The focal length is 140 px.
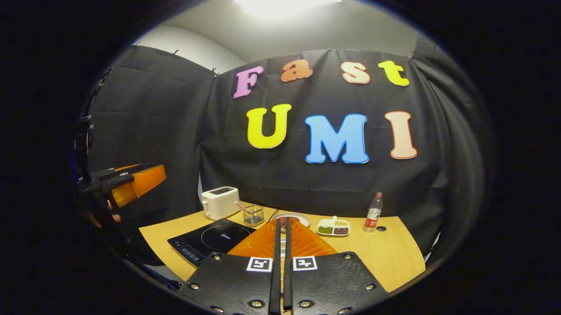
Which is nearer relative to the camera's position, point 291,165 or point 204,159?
point 291,165

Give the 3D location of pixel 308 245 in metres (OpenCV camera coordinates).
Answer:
(0.020, 0.071, 0.085)

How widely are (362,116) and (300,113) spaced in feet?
1.24

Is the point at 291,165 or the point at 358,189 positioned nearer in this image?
the point at 358,189

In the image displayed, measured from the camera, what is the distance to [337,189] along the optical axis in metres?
0.74

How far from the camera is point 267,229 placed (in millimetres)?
113

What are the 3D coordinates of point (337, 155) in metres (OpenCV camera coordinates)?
(0.309, -0.036, 0.738)

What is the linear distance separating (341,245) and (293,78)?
3.803 ft

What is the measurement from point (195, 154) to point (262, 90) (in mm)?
785

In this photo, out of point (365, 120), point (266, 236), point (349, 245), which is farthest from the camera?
point (365, 120)

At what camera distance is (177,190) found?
101.6cm

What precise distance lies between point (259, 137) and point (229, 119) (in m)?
0.31

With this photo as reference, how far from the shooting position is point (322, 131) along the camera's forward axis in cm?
76.8

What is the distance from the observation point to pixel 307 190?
81.5 centimetres

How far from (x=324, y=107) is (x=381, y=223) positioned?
83.1 centimetres

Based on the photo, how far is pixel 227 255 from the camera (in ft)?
0.21

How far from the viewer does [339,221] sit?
647 millimetres

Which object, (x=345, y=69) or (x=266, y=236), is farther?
(x=345, y=69)

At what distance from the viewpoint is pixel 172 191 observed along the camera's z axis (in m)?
1.02

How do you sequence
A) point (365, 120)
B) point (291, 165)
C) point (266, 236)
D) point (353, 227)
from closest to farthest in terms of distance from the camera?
point (266, 236)
point (353, 227)
point (365, 120)
point (291, 165)

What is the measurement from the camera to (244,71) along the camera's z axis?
94.3cm

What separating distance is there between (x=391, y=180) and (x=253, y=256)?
0.82 m

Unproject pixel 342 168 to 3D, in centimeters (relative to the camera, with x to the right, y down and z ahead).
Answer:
(33.8, 4.9, 73.0)
